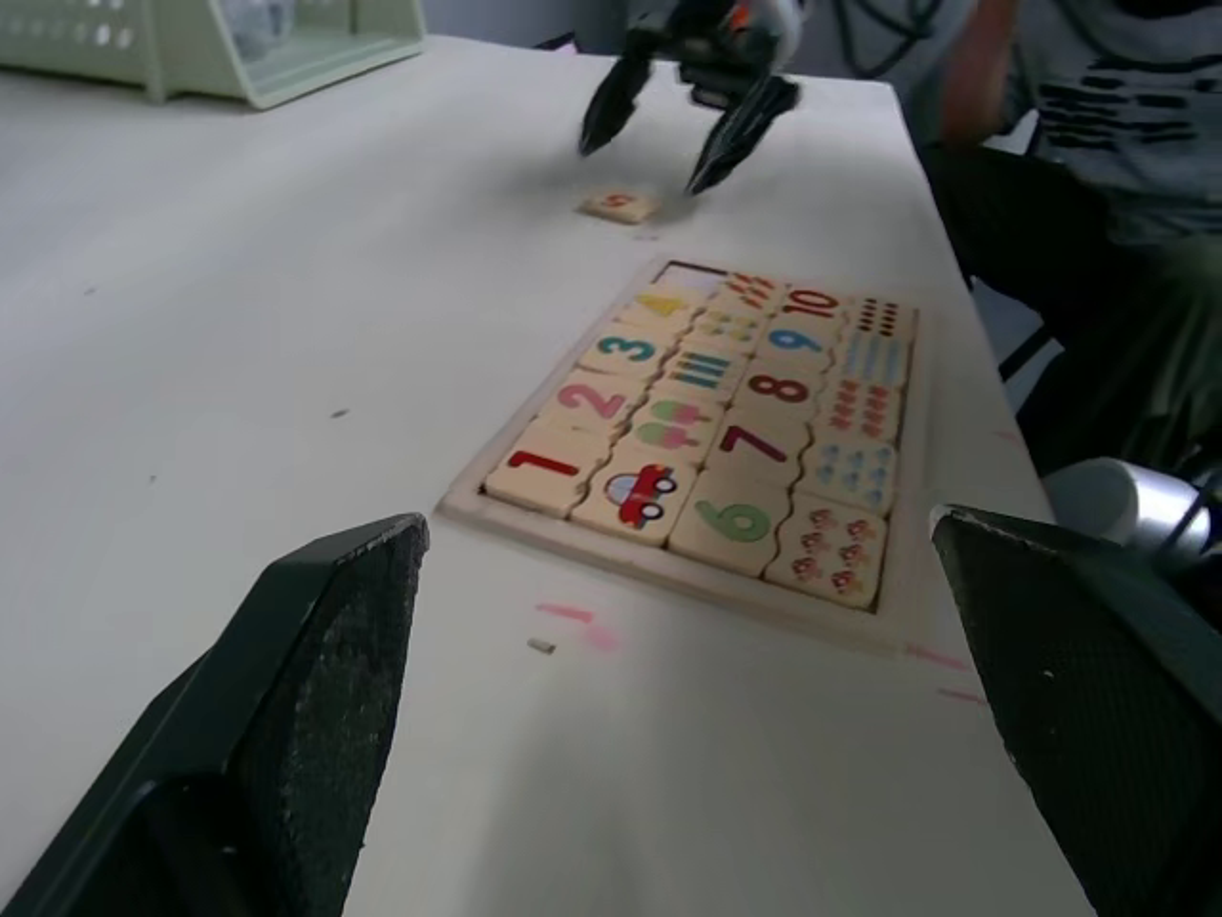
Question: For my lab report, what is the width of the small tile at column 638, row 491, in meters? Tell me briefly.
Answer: The small tile at column 638, row 491 measures 0.027 meters across.

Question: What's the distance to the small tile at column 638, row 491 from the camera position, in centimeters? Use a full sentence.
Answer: From the lens, the small tile at column 638, row 491 is about 21.8 centimeters away.

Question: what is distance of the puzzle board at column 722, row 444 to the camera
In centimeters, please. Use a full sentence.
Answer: The depth of the puzzle board at column 722, row 444 is 23.8 centimeters.

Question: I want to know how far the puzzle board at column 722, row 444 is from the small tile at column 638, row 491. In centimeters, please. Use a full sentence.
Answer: A string stretched from the puzzle board at column 722, row 444 to the small tile at column 638, row 491 would measure 3.7 centimeters.

